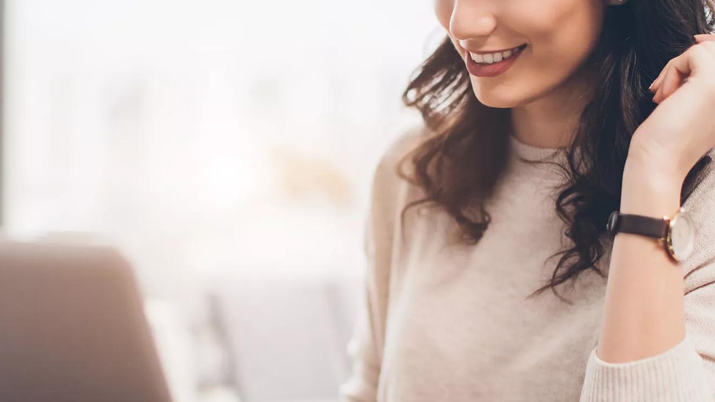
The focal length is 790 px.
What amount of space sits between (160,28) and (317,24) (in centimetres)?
62

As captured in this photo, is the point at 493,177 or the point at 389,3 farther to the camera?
the point at 389,3

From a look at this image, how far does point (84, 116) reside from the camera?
3.06 metres

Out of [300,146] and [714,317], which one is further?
[300,146]

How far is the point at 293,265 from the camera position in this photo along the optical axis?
10.9 ft

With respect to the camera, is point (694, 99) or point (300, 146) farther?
point (300, 146)

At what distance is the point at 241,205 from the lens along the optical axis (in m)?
3.20

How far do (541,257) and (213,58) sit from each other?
2402 mm

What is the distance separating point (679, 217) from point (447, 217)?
36 centimetres

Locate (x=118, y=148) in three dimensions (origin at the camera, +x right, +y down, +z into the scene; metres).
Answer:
(-0.96, -0.21, 3.14)

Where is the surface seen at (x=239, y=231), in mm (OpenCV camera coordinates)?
(-485, 125, 3234)

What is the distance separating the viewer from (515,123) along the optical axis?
1.05m

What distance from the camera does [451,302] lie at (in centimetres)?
98

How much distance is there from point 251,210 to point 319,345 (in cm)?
103

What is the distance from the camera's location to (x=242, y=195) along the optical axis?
3.19m

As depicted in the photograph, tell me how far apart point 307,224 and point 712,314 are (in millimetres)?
2519

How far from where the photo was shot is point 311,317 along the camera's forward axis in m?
2.33

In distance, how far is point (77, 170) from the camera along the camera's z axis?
9.99 ft

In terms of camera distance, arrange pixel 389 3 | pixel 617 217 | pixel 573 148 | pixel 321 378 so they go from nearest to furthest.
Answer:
pixel 617 217 < pixel 573 148 < pixel 321 378 < pixel 389 3

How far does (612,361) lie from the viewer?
0.73 metres

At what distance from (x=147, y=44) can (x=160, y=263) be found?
883 millimetres

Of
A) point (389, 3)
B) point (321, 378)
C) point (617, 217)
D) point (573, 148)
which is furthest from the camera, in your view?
point (389, 3)

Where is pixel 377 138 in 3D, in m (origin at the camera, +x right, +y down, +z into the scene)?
(0.08, -0.25, 3.15)
